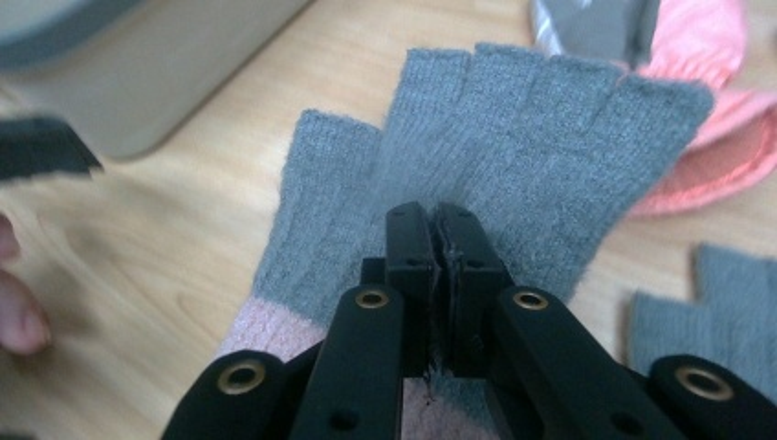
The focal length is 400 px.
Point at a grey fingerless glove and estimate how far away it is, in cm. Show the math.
Pixel: (512, 156)
Edge pixels: (275, 220), (693, 132)
Size in the image = sqrt((693 - 275)^2 + (220 - 132)^2) = 427 px
Real size ≈ 15.0 cm
Depth = focal length * real size / size in the image = 400 * 15.0 / 427 = 14.1 cm
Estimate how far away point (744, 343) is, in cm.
15.3
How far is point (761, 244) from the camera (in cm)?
18.2
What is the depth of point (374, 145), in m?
0.17
